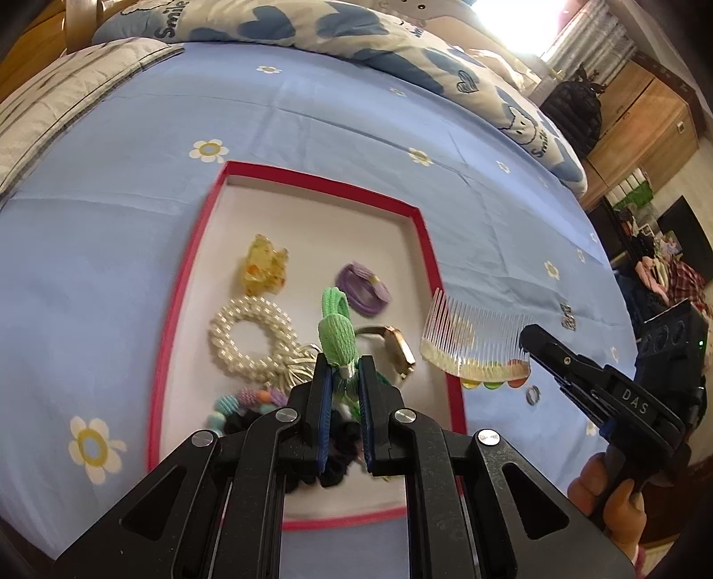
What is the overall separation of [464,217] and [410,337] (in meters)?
0.23

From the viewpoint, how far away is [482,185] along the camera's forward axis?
451mm

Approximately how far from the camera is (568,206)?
28.93 inches

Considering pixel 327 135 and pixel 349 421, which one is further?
pixel 327 135

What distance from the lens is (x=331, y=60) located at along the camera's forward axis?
53.2cm

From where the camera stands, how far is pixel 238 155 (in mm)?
267

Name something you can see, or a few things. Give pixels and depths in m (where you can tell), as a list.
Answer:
- pearl-bead scrunchie [249, 338]: 0.185 m
- flower-printed blue bedsheet [111, 267]: 0.163 m
- shallow red-rimmed cardboard box [430, 249]: 0.266 m
- clear plastic hair comb [472, 338]
- green knitted hair tie [336, 332]

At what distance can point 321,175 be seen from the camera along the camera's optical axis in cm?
29.7

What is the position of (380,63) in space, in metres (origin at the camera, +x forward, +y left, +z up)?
(0.560, -0.101, 0.636)

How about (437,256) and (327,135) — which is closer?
(437,256)

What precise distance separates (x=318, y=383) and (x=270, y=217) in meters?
0.19

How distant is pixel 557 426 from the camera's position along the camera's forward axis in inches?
9.79

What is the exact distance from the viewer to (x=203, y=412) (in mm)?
148

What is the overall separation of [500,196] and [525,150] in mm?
551

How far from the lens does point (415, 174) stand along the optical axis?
1.219ft

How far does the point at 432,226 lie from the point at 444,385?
20.0cm

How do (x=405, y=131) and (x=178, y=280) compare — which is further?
(x=405, y=131)

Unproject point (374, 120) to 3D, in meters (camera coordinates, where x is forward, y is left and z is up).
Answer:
(0.417, -0.055, 0.307)
